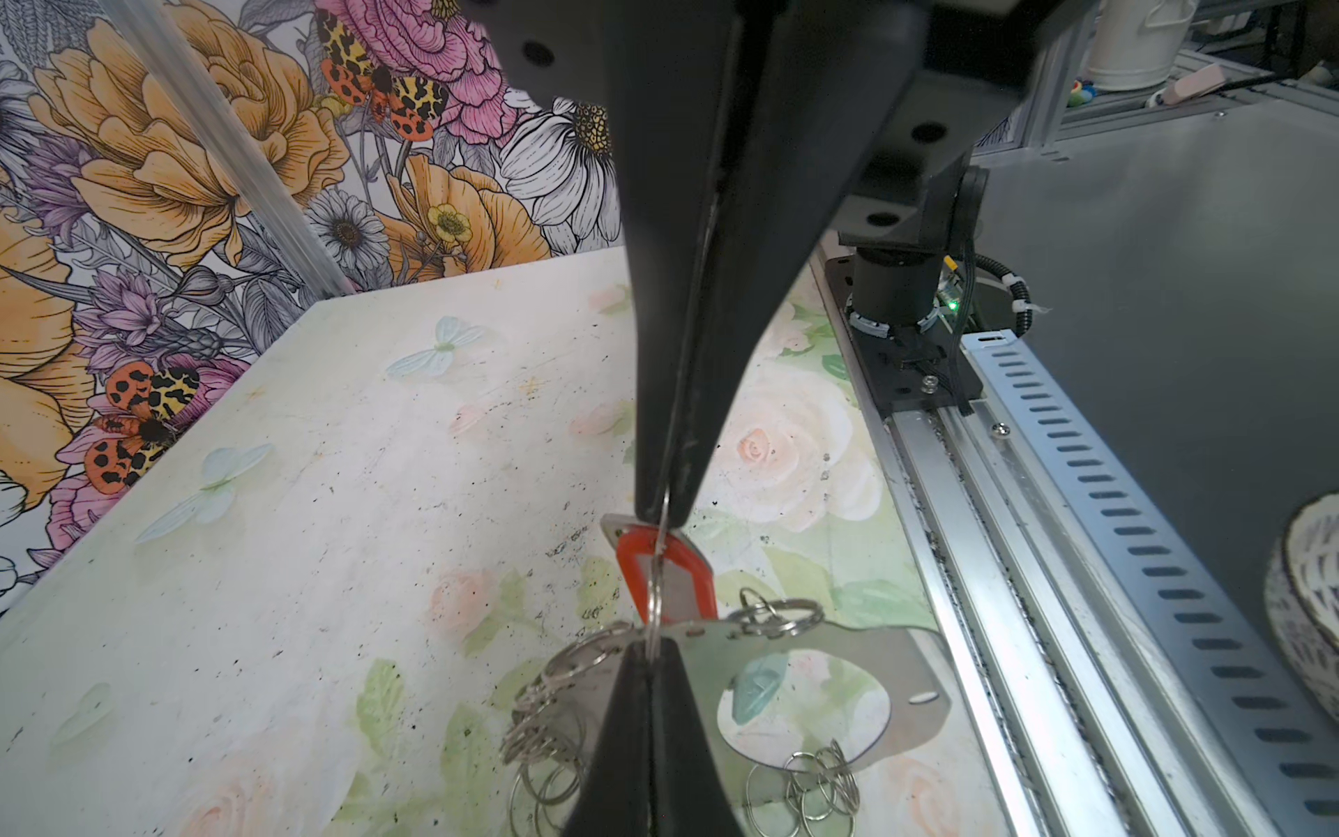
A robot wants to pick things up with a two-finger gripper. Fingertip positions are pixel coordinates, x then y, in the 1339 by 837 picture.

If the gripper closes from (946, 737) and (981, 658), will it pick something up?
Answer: No

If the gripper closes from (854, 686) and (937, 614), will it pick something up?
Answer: Yes

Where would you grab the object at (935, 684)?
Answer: [[884, 691], [933, 631]]

